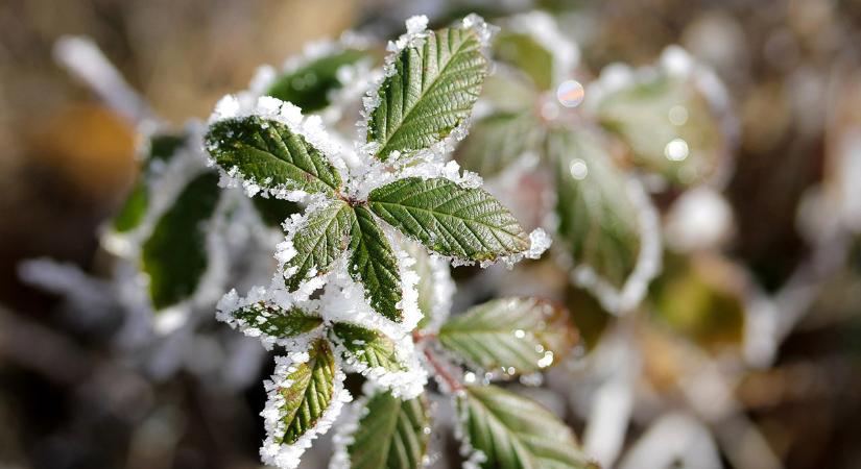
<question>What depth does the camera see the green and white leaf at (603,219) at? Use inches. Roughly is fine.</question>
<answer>about 13 inches</answer>
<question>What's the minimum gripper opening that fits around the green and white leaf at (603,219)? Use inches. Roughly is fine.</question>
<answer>about 1 inch</answer>
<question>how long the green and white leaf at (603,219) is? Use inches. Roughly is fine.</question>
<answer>about 2 inches</answer>
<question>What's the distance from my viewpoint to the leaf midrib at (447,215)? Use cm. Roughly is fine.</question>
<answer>about 24 centimeters</answer>
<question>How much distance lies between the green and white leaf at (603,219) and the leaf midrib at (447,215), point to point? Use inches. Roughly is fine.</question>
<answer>about 4 inches</answer>
